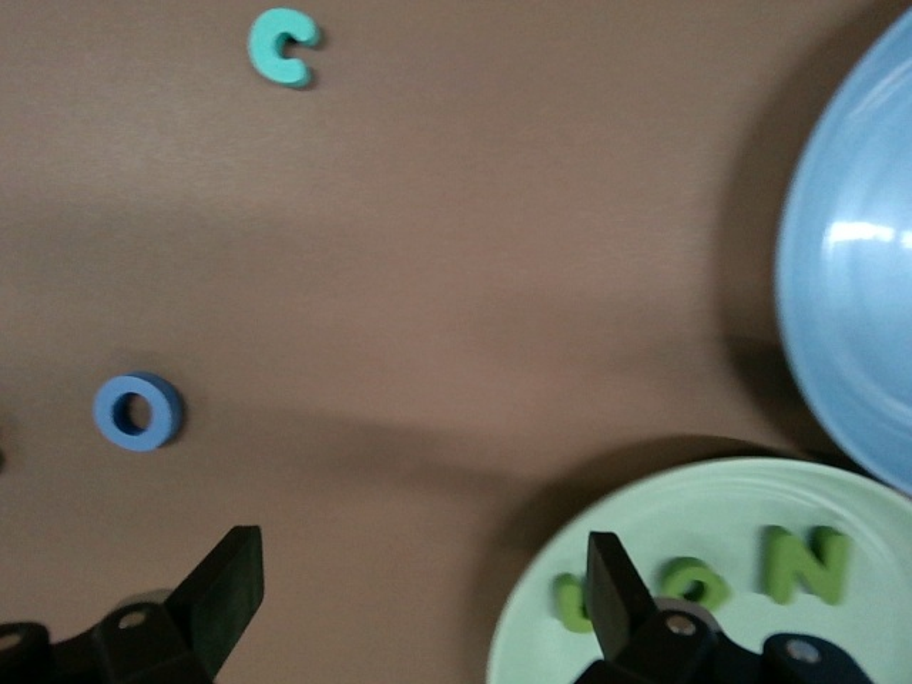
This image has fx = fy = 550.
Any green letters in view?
Yes
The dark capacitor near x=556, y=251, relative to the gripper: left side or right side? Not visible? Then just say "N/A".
N/A
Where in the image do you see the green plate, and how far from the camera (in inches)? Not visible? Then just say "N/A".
x=713, y=499, 9 inches
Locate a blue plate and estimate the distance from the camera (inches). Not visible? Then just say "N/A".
x=857, y=285, 8 inches
